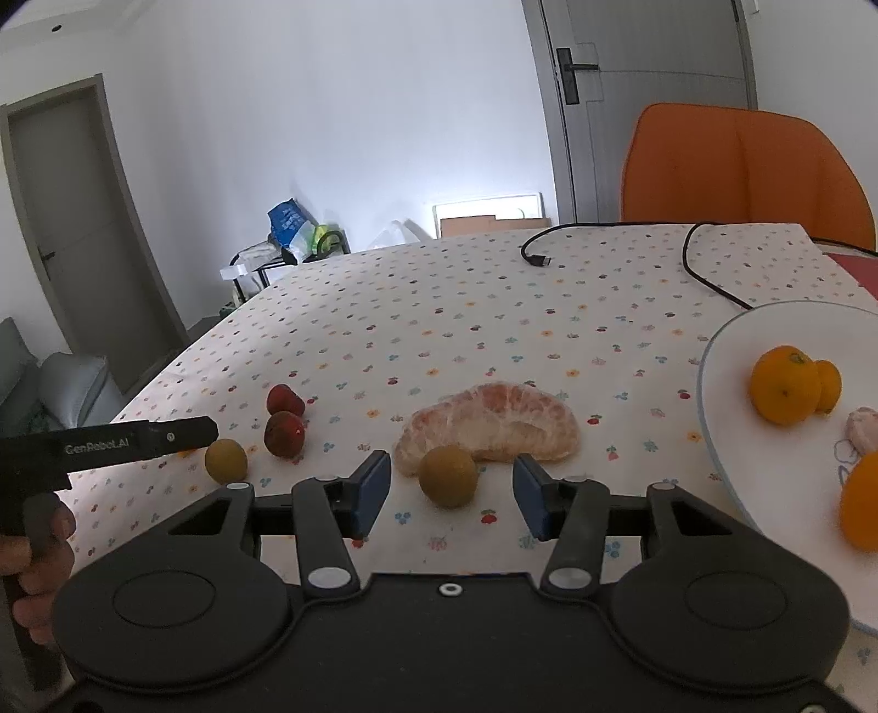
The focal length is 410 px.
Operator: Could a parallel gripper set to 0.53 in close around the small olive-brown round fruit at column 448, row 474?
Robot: no
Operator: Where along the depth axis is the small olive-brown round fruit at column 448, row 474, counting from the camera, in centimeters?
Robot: Close to 16.6 cm.
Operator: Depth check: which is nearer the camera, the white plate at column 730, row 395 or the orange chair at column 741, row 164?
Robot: The nearer one is the white plate.
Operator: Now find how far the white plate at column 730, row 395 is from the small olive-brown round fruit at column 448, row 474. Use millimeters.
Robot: Just about 130 mm.
